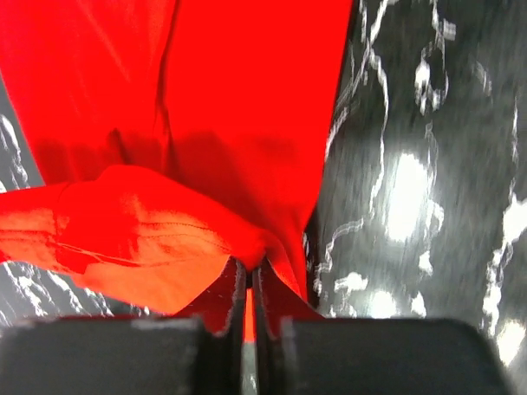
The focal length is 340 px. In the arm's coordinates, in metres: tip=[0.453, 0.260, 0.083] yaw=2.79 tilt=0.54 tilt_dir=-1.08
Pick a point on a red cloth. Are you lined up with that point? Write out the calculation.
Red cloth: pixel (189, 173)
Where the gripper would land: (296, 190)
Gap right in the image ≈ -0.072 m
Gap up in the image ≈ 0.001 m
Image right, in the arm's axes = (cos(yaw), sin(yaw)) = (cos(2.79), sin(2.79)) = (-0.939, 0.344)
Image up, in the arm's axes = (-sin(yaw), cos(yaw)) = (-0.344, -0.939)
Move = gap right × image right + gap up × image up = -0.072 × (-0.939, 0.344) + 0.001 × (-0.344, -0.939) = (0.067, -0.026) m
New position = tip + move = (0.453, 0.260) + (0.067, -0.026) = (0.520, 0.234) m
Length of the move = √(0.067² + (-0.026)²) = 0.072 m
Lined up (within 0.02 m)? 0.072 ≥ 0.02, so no
